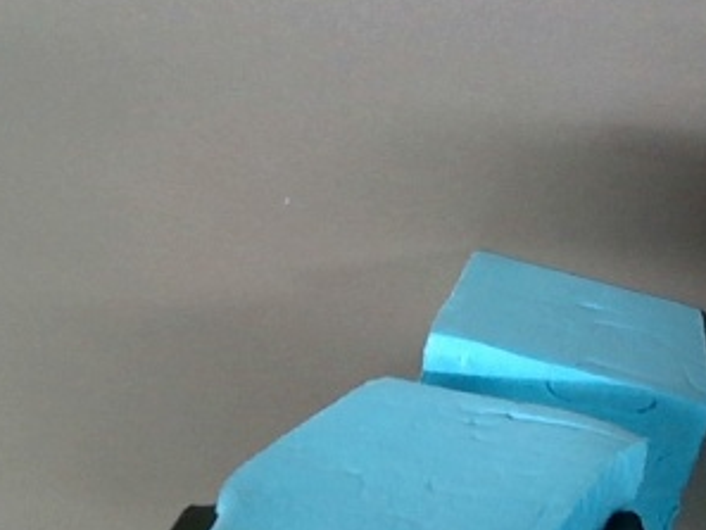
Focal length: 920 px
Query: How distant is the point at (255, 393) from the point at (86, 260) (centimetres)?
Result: The Euclidean distance from the point at (86, 260) to the point at (255, 393) measures 6.4 cm.
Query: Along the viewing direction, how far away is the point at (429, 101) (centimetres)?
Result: The depth of the point at (429, 101) is 24.1 cm.
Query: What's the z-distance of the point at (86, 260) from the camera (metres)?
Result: From where the picture was taken, the point at (86, 260) is about 0.287 m away.
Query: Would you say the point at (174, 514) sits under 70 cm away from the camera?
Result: Yes
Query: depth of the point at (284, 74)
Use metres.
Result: From the viewpoint of this photo, the point at (284, 74) is 0.251 m away.
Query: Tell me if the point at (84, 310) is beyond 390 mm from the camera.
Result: No
